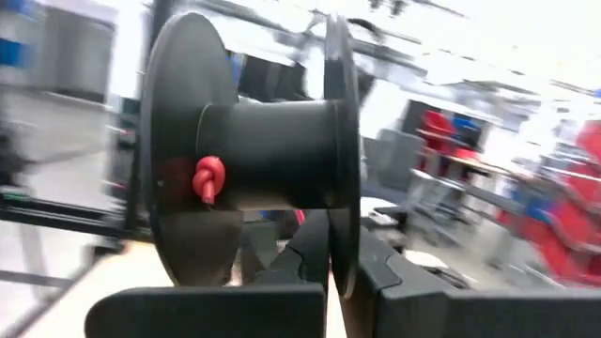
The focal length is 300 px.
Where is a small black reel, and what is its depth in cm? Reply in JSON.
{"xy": [266, 155], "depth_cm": 9.2}
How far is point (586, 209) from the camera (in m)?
2.424
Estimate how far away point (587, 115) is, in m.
2.660
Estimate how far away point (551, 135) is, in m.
2.837
